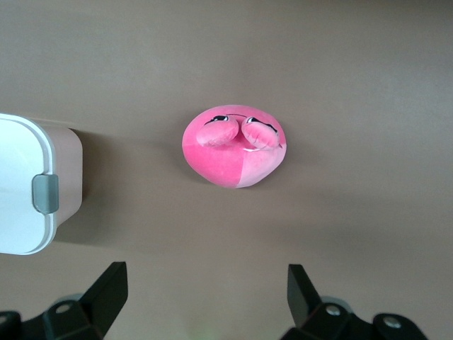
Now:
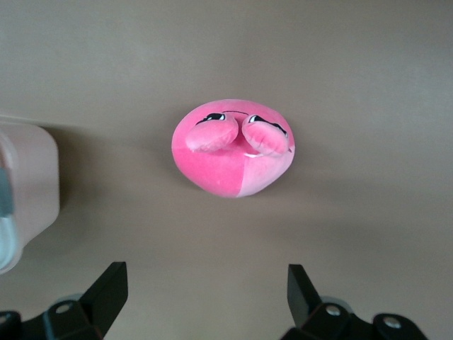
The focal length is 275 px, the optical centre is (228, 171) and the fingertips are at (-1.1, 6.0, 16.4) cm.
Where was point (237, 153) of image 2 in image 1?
[238, 148]
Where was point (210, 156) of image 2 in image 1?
[215, 150]
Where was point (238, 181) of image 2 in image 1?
[238, 172]
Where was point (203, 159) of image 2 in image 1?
[209, 153]
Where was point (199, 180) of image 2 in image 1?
[206, 172]
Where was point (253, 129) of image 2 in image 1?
[250, 128]
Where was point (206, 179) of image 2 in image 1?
[211, 171]
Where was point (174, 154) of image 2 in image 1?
[184, 151]
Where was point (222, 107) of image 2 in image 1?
[225, 111]
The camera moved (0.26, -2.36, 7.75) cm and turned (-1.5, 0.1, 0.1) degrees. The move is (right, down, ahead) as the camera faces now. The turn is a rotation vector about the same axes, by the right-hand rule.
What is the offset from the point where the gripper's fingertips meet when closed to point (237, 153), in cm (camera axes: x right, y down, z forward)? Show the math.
Match in image 1: (238, 148)
Lens distortion: small
Corrected for the turn = (238, 148) rotated by (1.5, -0.1, -0.1) degrees = (237, 141)
Shift in y = 141 - 153 = -12 px
Pixels from centre = 141 - 171 = -30 px
Depth = (focal length * move down - pixels from centre * move ahead) / shift = (275 * (-2.36) - (-30) * 7.75) / (-12) = (-649 - (-232.5)) / (-12) = -416.5 / (-12) = 34.7 cm
Right of the camera = (x - centre x) * depth / focal length = (237 - 228) * 34.7 / 275 = 1.1 cm
Down from the camera = (y - centre y) * depth / focal length = (153 - 171) * 34.7 / 275 = -2.3 cm
Offset = (right, down, depth) - fingertips = (1.1, -2.3, 34.7) - (-1.1, 6.0, 16.4) = (2.2, -8.3, 18.3) cm
Would the fingertips close on that exact spot? no
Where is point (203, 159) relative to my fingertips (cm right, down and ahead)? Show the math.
Match in image 1: (209, 153)
Lens distortion: small
Corrected for the turn = (209, 153) rotated by (1.5, -0.1, -0.1) degrees = (208, 146)
Shift in y = 146 - 159 = -13 px
Pixels from centre = 146 - 171 = -25 px
Depth = (focal length * move down - pixels from centre * move ahead) / shift = (275 * (-2.36) - (-25) * 7.75) / (-13) = (-649 - (-193.75)) / (-13) = -455.25 / (-13) = 35.0 cm
Right of the camera = (x - centre x) * depth / focal length = (203 - 228) * 35.0 / 275 = -3.2 cm
Down from the camera = (y - centre y) * depth / focal length = (159 - 171) * 35.0 / 275 = -1.5 cm
Offset = (right, down, depth) - fingertips = (-3.2, -1.5, 35.0) - (-1.1, 6.0, 16.4) = (-2.1, -7.5, 18.6) cm
Would the fingertips close on that exact spot? no
